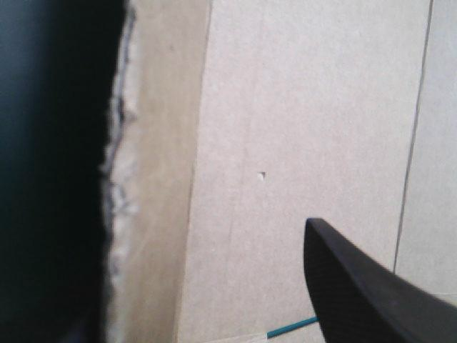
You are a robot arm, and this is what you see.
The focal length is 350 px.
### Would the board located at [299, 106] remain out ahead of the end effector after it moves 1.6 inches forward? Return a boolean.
true

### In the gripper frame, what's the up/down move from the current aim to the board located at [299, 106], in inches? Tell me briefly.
Looks like 1.0 inches up.

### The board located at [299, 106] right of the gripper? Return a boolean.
true

